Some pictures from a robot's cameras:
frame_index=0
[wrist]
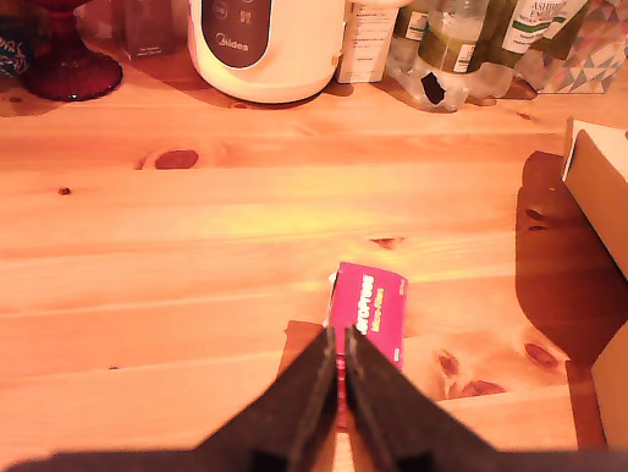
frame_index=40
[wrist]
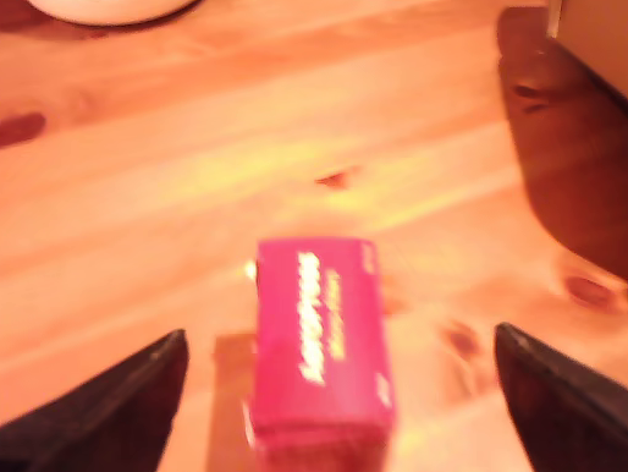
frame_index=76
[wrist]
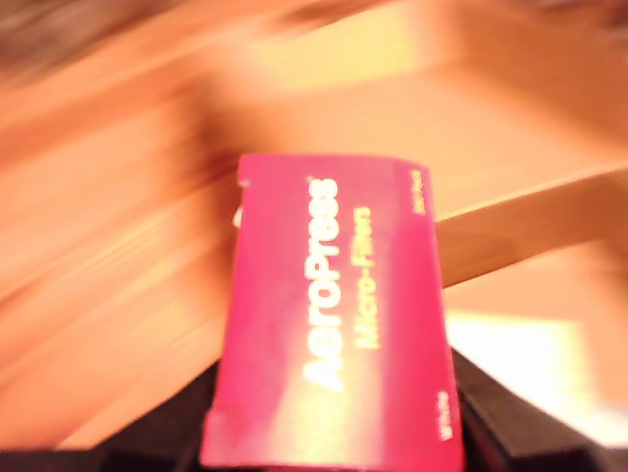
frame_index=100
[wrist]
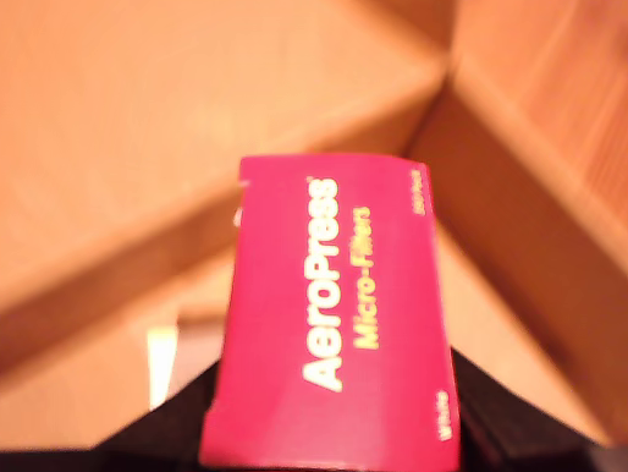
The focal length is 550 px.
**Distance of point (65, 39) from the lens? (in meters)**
The camera sees point (65, 39) at a depth of 0.219m.

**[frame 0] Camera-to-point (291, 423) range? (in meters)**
Looking through the camera, point (291, 423) is about 0.084m away.

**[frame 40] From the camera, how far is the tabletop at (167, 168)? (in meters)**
The estimated depth of the tabletop at (167, 168) from the camera is 0.301m.

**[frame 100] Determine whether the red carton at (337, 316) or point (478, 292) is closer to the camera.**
Looking at the red carton at (337, 316) and point (478, 292), what sits nearer the lens is the red carton at (337, 316).

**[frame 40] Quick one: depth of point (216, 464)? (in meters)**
Point (216, 464) appears at a camera distance of 0.203m.

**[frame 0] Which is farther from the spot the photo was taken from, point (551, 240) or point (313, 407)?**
Seen from the camera, of point (551, 240) and point (313, 407) the further one is point (551, 240).

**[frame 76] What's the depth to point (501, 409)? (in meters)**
The distance between the lens and point (501, 409) is 0.088m.

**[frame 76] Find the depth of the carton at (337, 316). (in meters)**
Seen from the camera, the carton at (337, 316) lies at a depth of 0.090m.

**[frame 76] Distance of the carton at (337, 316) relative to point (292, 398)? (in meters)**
The straight-line distance between point (292, 398) and the carton at (337, 316) is 0.016m.

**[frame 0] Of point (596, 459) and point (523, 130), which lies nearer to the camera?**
In the depth comparison of point (596, 459) and point (523, 130), the closer one is point (596, 459).

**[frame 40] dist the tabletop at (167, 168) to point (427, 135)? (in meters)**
The actual distance between the tabletop at (167, 168) and point (427, 135) is close to 0.149m.

